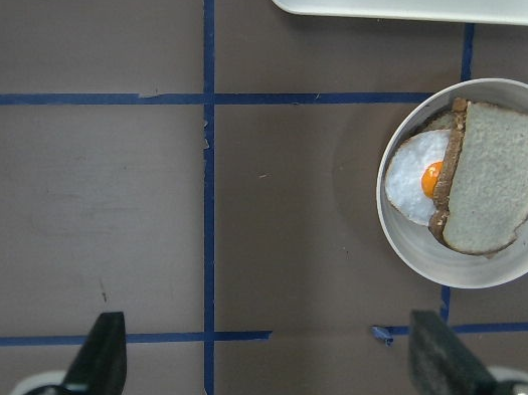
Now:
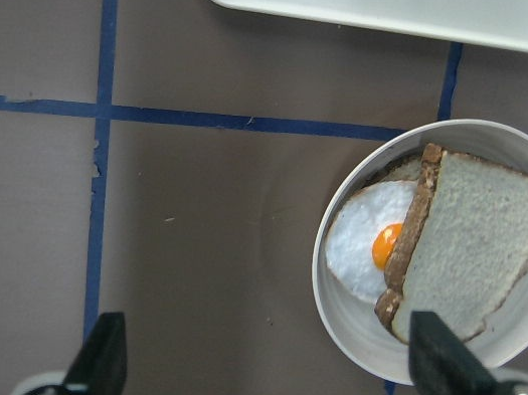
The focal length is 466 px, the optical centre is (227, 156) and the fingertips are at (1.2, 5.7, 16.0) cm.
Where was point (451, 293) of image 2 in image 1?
[486, 210]
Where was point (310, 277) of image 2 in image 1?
[375, 210]
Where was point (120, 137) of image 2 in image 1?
[221, 117]
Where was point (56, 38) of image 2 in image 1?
[172, 48]
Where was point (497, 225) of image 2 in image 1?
[516, 156]
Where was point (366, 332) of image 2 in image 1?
[422, 251]
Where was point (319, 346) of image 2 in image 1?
[386, 267]
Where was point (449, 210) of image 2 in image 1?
[477, 146]
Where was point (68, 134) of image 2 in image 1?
[185, 118]
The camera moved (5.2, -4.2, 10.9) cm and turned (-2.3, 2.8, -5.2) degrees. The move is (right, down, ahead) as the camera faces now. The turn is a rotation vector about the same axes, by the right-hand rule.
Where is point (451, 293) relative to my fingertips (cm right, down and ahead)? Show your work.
Same point in image 1: (486, 210)
Lens distortion: small
Corrected for the turn = (486, 210) rotated by (2.3, -2.8, 5.2) degrees = (451, 212)
Disparity in y = 212 - 293 = -81 px
Pixels from centre = 212 - 156 = 56 px
Depth = (focal length * move down - pixels from centre * move ahead) / disparity = (466 * (-4.2) - 56 * 10.9) / (-81) = (-1957.2 - 610.4) / (-81) = -2567.6 / (-81) = 31.7 cm
Right of the camera = (x - centre x) * depth / focal length = (451 - 227) * 31.7 / 466 = 15.2 cm
Down from the camera = (y - centre y) * depth / focal length = (293 - 156) * 31.7 / 466 = 9.3 cm
From the fingertips = (right, down, depth) - fingertips = (15.2, 9.3, 31.7) - (1.2, 5.7, 16.0) = (14.0, 3.6, 15.7) cm
Would the fingertips close on that exact spot? no
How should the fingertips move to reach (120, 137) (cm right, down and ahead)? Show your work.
Same point in image 1: (221, 117)
Lens distortion: small
Corrected for the turn = (221, 117) rotated by (2.3, -2.8, 5.2) degrees = (203, 97)
Disparity in x = 203 - 120 = 83 px
Pixels from centre = 203 - 227 = -24 px
Depth = (focal length * move right - pixels from centre * move ahead) / disparity = (466 * 5.2 - (-24) * 10.9) / 83 = (2423.2 - (-261.6)) / 83 = 2684.8 / 83 = 32.3 cm
Right of the camera = (x - centre x) * depth / focal length = (120 - 227) * 32.3 / 466 = -7.4 cm
Down from the camera = (y - centre y) * depth / focal length = (137 - 156) * 32.3 / 466 = -1.3 cm
From the fingertips = (right, down, depth) - fingertips = (-7.4, -1.3, 32.3) - (1.2, 5.7, 16.0) = (-8.6, -7.0, 16.3) cm
Would the fingertips close on that exact spot? no
